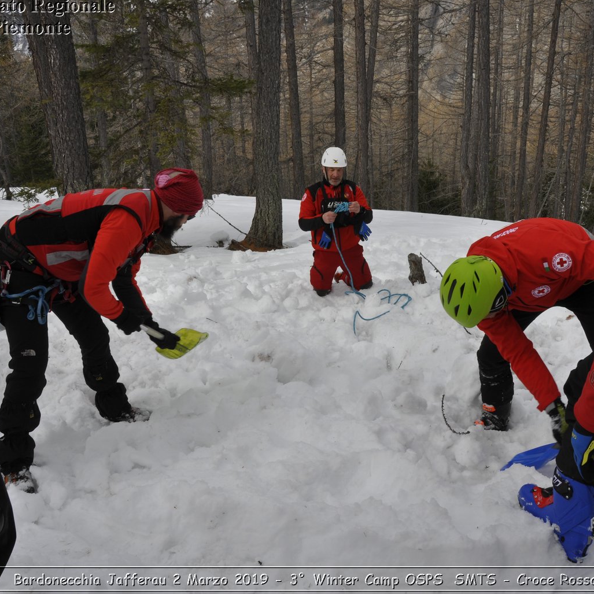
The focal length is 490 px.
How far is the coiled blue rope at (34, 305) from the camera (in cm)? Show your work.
Opposite edges: (0, 295), (62, 284)
True size ≈ 38.0 cm
Size in pixels = sqrt((62 - 0)^2 + (295 - 284)^2) = 63 px
Depth = focal length * true size / size in pixels = 490 * 38.0 / 63 = 295.6 cm
